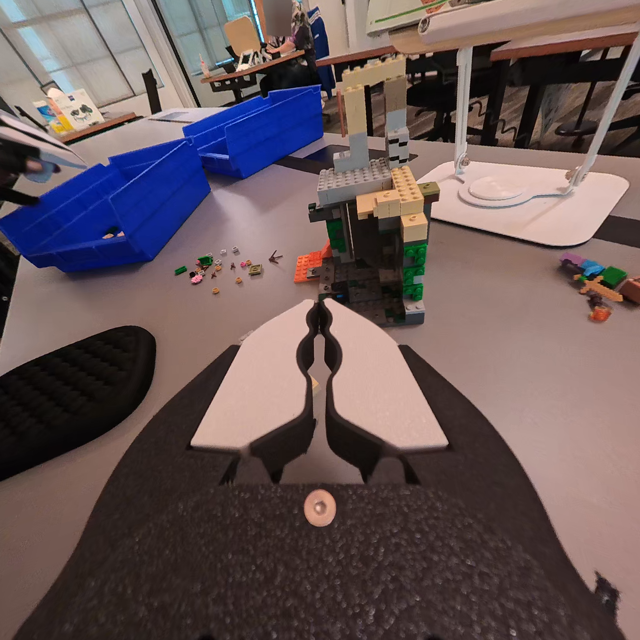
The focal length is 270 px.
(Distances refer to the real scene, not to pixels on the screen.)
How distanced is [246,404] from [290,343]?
0.028 meters

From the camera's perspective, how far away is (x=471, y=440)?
0.065 meters

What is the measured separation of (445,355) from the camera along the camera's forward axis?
0.693 ft

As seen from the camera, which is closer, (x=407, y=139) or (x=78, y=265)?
(x=407, y=139)

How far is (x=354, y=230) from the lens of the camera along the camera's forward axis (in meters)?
0.280

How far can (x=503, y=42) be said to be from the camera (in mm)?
1292

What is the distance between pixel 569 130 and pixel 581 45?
1336 millimetres

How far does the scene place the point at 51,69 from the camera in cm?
450.3

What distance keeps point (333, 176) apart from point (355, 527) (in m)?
0.265

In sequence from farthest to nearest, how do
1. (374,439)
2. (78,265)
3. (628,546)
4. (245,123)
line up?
(245,123) > (78,265) > (628,546) > (374,439)

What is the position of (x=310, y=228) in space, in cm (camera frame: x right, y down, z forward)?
(-1.4, -13.3, 39.3)

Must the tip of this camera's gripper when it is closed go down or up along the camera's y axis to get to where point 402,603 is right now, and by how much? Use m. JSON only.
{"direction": "down", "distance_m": 0.050}

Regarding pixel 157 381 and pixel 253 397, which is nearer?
pixel 253 397

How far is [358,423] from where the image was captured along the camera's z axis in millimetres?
69

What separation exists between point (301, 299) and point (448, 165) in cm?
34.4

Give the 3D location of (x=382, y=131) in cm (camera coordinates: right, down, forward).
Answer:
(69.6, -209.2, 297.5)

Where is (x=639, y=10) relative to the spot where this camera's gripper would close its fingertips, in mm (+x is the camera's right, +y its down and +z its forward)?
(218, -202, 39)

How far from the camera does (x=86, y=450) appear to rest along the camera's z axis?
223 millimetres

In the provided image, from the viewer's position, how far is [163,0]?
4389 millimetres

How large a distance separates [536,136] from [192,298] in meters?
2.693

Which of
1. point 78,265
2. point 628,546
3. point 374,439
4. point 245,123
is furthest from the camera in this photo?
point 245,123

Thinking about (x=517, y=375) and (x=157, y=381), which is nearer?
(x=517, y=375)

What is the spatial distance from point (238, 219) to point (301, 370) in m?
0.449

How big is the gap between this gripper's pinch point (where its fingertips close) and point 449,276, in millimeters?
183

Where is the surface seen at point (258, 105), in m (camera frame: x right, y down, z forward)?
(-0.170, -0.595, 0.745)

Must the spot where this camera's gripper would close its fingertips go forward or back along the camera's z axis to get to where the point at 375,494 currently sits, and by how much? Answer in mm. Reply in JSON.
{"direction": "back", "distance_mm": 93}

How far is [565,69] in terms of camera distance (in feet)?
3.633
